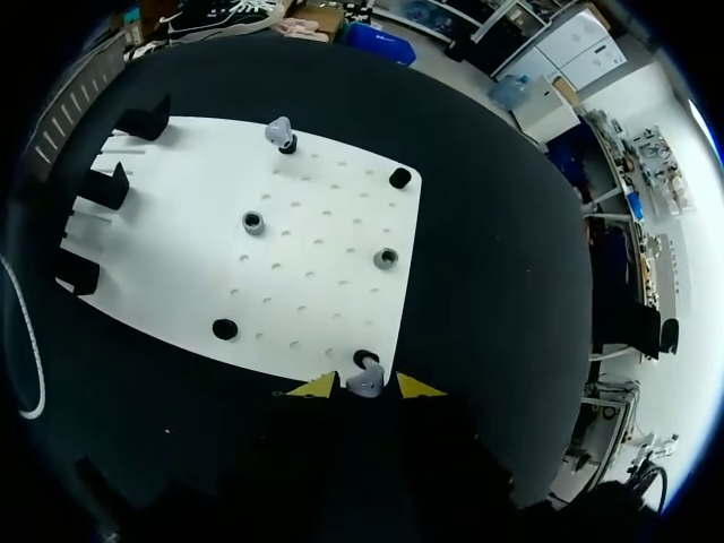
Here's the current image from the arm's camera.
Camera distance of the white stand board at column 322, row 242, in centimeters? 13.7
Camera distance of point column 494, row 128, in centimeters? 23.4
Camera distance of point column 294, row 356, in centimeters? 12.5
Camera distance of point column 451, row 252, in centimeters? 17.5
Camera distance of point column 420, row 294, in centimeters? 16.1
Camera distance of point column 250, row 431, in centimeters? 11.5
